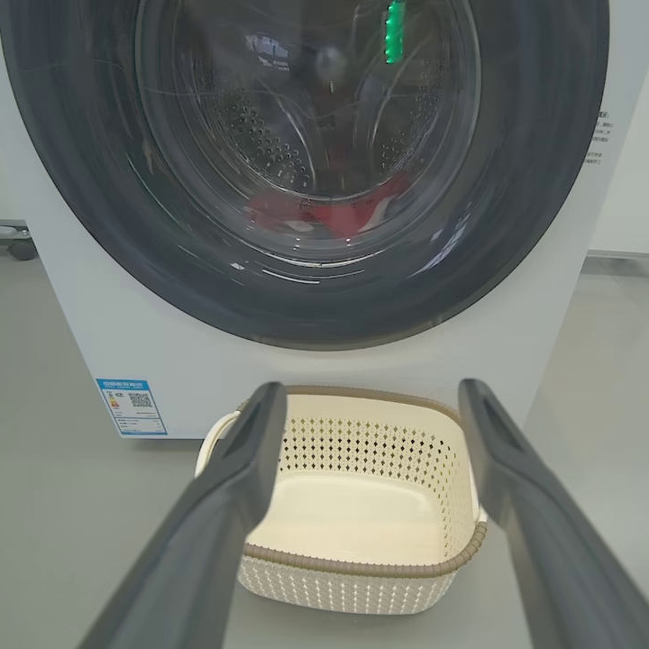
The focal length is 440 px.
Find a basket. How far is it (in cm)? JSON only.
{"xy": [362, 542], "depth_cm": 53.8}
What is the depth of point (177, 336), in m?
0.514
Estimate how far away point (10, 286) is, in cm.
98.1
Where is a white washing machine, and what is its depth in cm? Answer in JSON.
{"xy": [311, 169], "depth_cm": 47.5}
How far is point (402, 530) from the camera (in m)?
0.554
